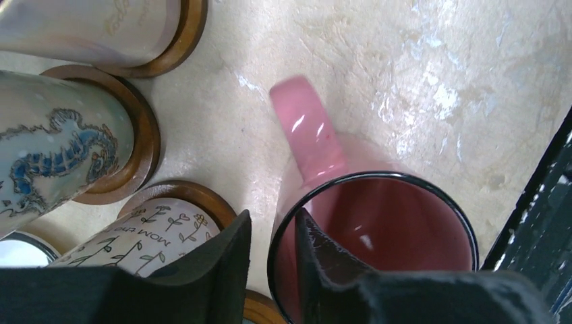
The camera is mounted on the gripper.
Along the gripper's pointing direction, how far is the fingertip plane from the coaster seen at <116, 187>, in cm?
6.0
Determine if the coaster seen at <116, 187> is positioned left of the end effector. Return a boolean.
True
